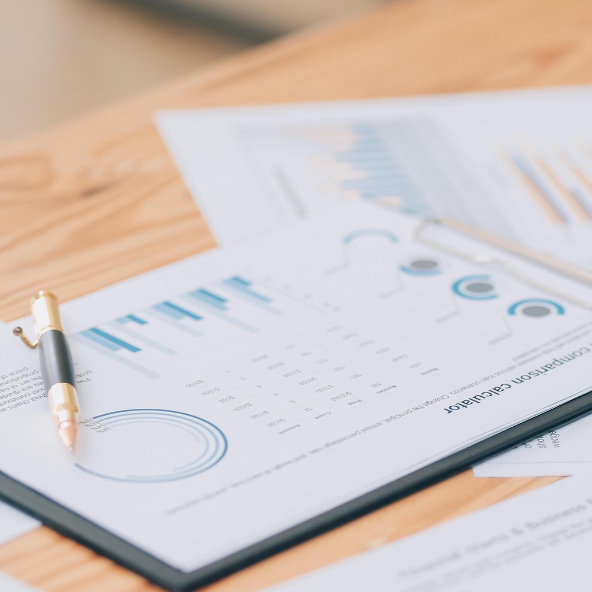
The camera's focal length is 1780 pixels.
distance from the financial report paper near (271, 382) to the metal clipboard clip near (517, 261) is roughly 15cm
Looking through the camera, the ballpoint pen is about 73cm away.
